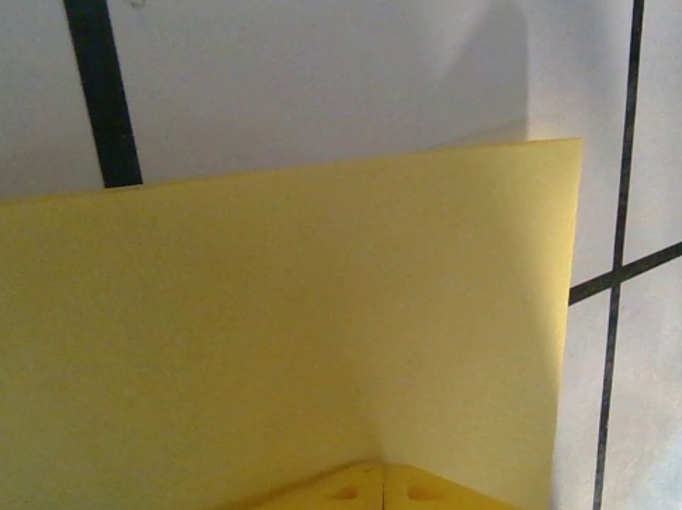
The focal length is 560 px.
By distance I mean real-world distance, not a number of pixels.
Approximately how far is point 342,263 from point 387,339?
0.051 feet

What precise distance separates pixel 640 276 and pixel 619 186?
27 millimetres

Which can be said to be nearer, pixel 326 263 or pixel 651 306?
pixel 326 263

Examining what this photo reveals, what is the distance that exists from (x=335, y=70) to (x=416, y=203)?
23 millimetres

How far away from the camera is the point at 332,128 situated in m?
0.074

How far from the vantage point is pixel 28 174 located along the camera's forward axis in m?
0.056

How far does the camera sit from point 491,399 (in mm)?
103

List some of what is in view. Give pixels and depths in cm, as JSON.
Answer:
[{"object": "sheet", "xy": [274, 328], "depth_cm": 7.4}]

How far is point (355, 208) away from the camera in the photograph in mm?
78

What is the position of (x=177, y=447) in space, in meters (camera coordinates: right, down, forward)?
(-0.021, 0.024, 0.070)

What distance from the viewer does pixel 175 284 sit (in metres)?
0.065

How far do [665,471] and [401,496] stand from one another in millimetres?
131

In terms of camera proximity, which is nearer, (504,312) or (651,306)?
(504,312)

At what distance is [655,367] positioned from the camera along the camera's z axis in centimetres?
14.3

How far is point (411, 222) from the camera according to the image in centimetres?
8.4

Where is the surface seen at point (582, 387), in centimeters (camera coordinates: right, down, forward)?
(5.6, 3.0, 12.4)

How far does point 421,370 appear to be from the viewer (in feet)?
0.298
